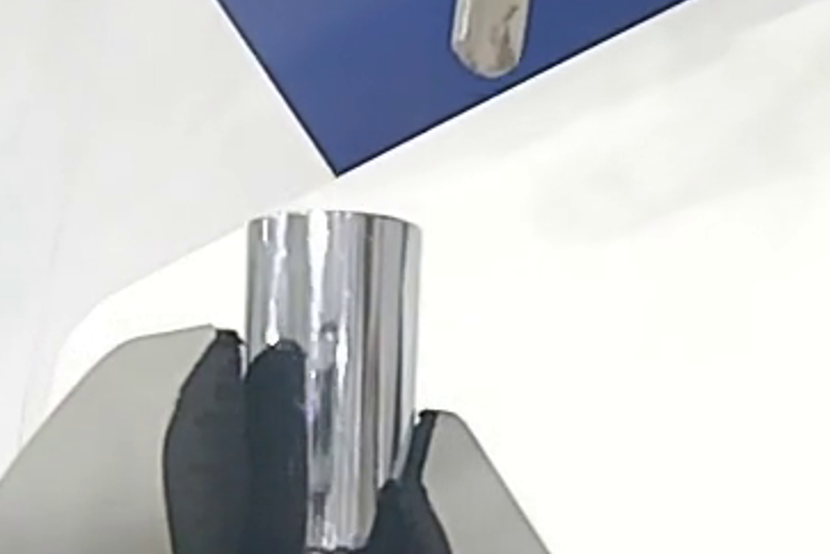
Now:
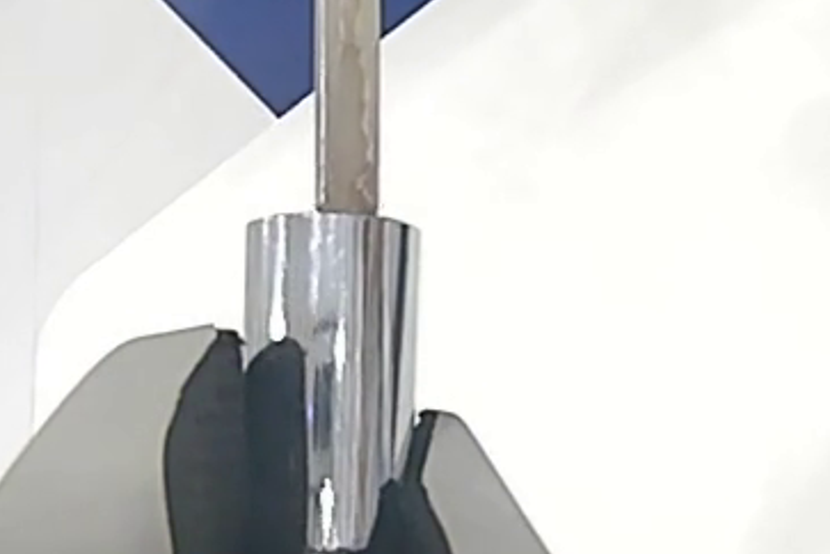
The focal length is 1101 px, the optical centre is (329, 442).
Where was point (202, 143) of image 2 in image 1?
[246, 184]
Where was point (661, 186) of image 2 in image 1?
[719, 310]
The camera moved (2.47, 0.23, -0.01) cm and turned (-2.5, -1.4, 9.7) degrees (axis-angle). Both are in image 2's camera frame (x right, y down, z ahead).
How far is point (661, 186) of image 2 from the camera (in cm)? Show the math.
Same point in image 1: (719, 310)
Lens distortion: small
With the camera's turn undone = (719, 310) rotated by (2.5, 1.4, -9.7) degrees = (720, 192)
Disparity in x = 720 - 661 = 59 px
Pixels from centre = 720 - 329 = 391 px
Depth = (focal length · move right - pixels from centre · move ahead) / disparity = (1101 · 2.47 - 391 · (-0.01)) / 59 = (2719.47 - (-3.91)) / 59 = 2723.38 / 59 = 46.2 cm
